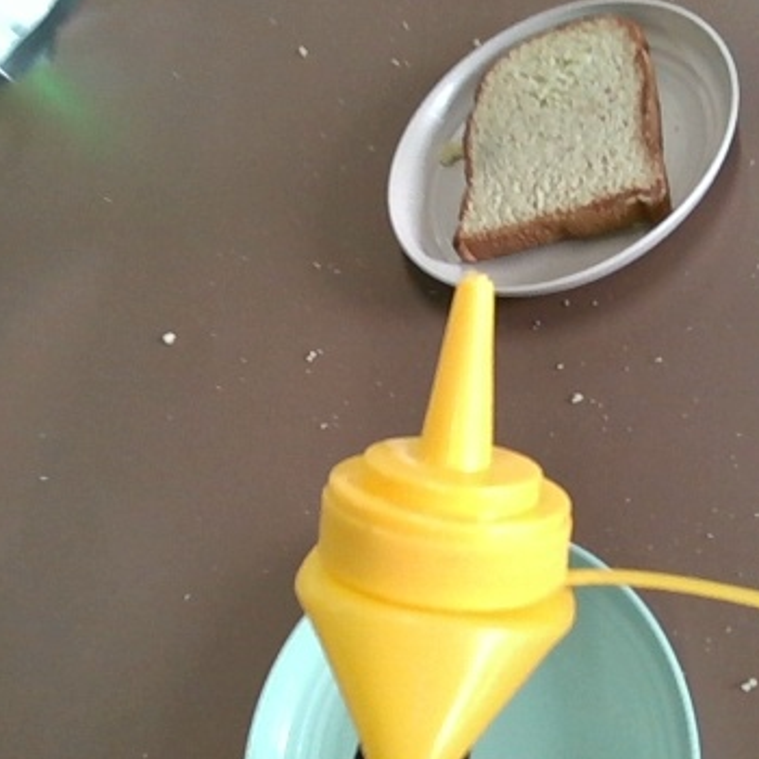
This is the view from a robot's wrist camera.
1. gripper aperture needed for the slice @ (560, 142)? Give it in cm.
10.9 centimetres
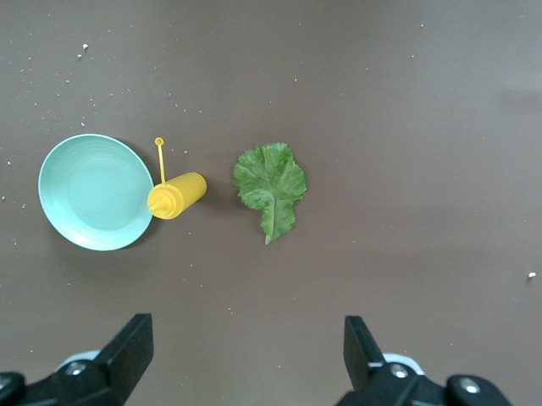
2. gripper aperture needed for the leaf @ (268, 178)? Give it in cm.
10.8 centimetres
